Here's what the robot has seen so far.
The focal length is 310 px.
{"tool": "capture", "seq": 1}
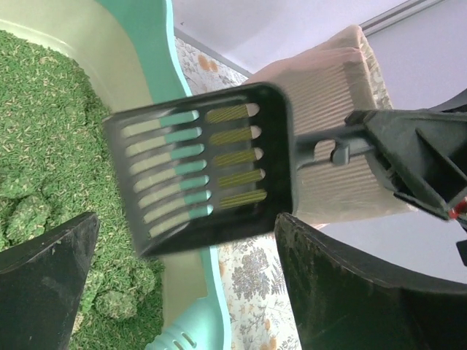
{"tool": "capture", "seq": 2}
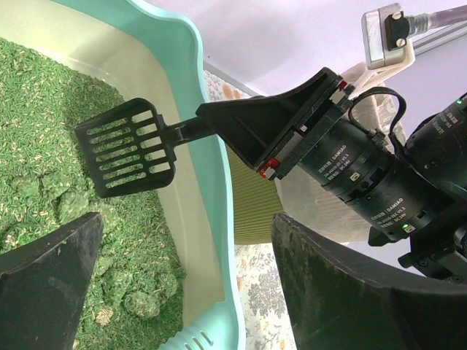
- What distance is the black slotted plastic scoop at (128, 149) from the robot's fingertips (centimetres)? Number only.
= 22.5
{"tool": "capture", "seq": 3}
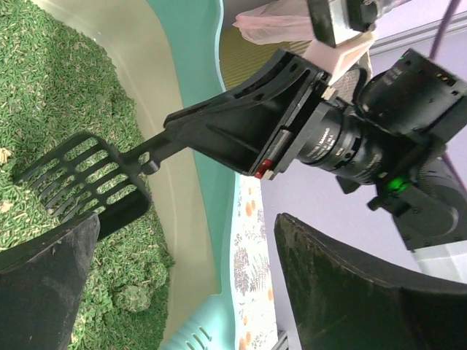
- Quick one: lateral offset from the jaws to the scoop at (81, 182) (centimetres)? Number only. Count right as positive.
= -10.0
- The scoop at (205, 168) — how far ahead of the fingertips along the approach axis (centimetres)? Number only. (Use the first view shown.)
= 6.0
